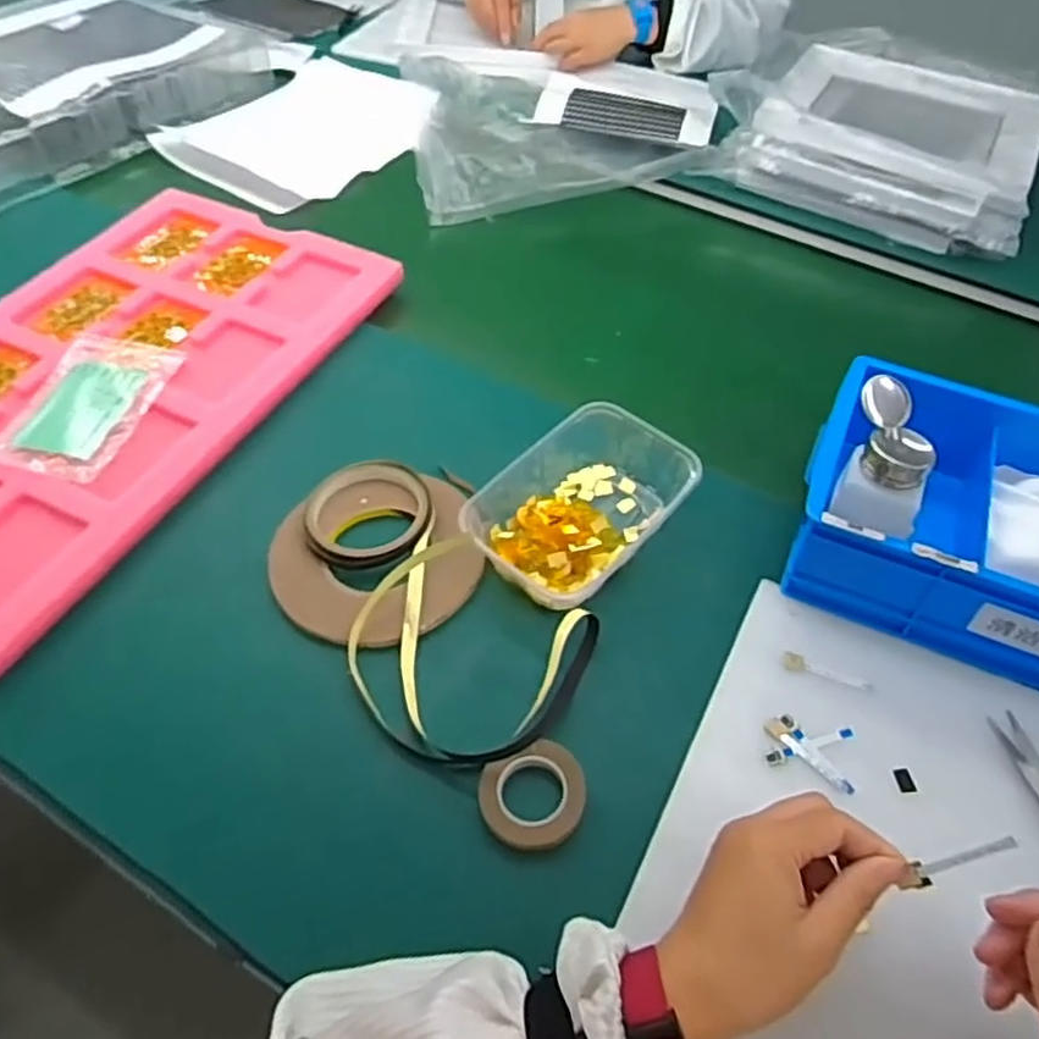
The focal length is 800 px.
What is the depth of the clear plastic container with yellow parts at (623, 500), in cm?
59.4
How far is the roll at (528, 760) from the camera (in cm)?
48.0
